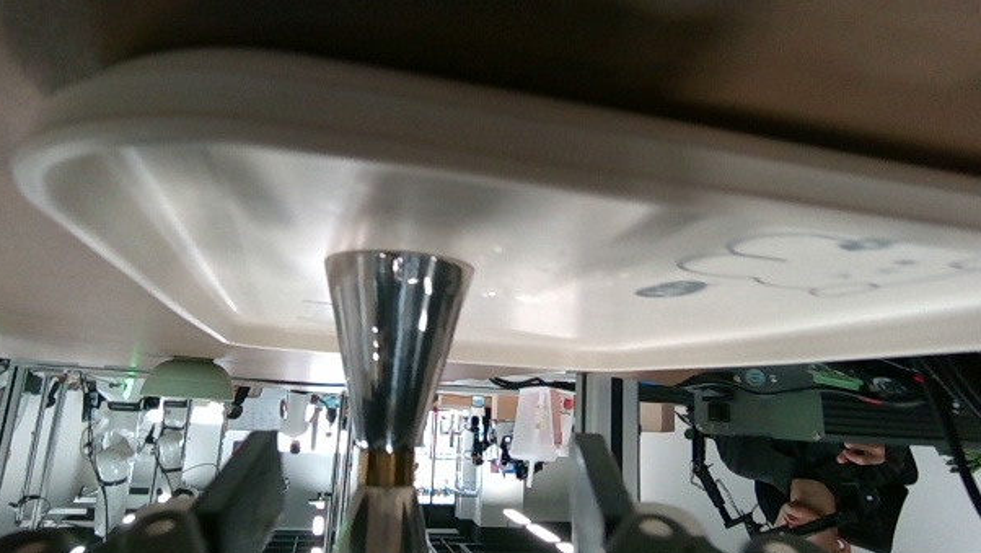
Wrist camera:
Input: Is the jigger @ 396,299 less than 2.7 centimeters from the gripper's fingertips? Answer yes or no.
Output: No
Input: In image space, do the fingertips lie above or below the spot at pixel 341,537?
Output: Above
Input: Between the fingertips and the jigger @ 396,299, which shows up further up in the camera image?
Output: The jigger @ 396,299
